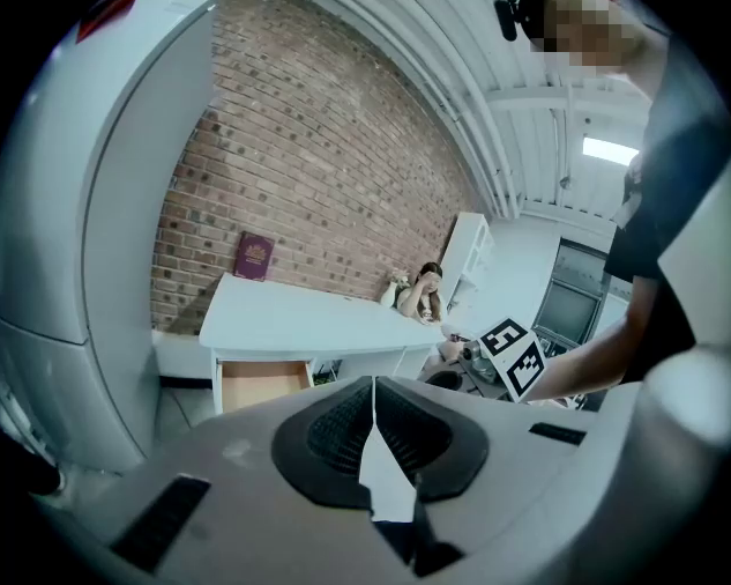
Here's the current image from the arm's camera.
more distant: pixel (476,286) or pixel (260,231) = pixel (476,286)
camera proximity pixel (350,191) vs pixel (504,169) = pixel (350,191)
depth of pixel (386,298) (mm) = 1340
